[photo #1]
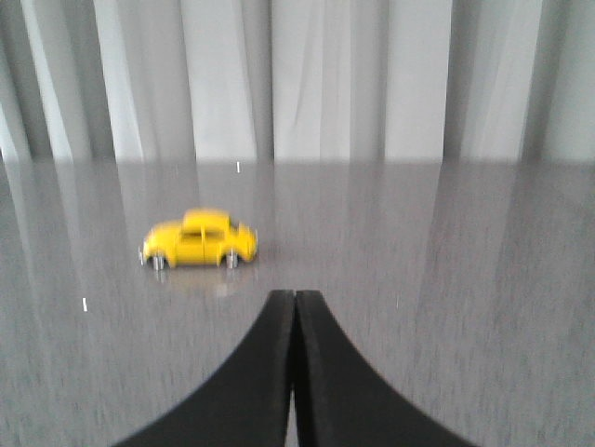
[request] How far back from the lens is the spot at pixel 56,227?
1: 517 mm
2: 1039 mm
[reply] 1
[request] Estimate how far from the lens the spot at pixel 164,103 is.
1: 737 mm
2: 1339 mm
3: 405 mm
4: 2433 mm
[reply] 1
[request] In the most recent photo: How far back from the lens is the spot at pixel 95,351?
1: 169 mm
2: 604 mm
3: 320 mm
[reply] 3
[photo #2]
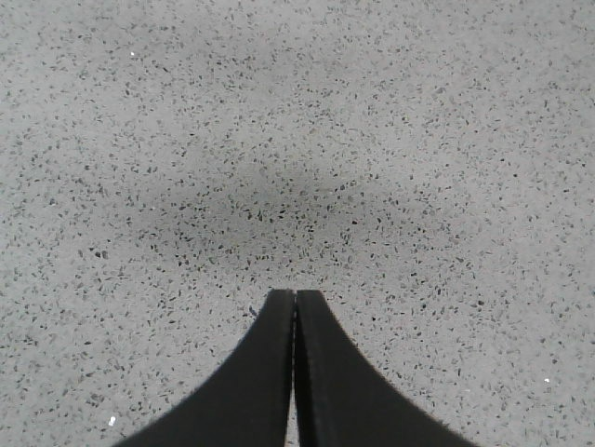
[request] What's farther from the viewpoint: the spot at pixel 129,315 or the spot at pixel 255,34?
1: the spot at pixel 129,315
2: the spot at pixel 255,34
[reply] 2
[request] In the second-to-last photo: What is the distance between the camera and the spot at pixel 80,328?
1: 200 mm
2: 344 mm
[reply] 2
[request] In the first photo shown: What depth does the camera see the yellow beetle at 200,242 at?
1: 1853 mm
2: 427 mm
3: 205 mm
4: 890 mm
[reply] 2
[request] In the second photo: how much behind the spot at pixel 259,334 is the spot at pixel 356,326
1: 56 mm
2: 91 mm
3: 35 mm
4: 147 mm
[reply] 4
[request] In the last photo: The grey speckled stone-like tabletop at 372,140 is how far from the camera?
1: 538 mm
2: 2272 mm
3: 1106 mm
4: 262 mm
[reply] 4
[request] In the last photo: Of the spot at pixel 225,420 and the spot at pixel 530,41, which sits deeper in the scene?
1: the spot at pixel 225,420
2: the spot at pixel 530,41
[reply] 2
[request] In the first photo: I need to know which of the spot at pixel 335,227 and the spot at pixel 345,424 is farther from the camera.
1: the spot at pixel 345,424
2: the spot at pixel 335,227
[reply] 2
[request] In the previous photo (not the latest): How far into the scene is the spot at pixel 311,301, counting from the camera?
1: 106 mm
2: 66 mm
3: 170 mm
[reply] 1
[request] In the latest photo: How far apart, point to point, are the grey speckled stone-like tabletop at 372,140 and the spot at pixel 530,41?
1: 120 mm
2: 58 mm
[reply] 1
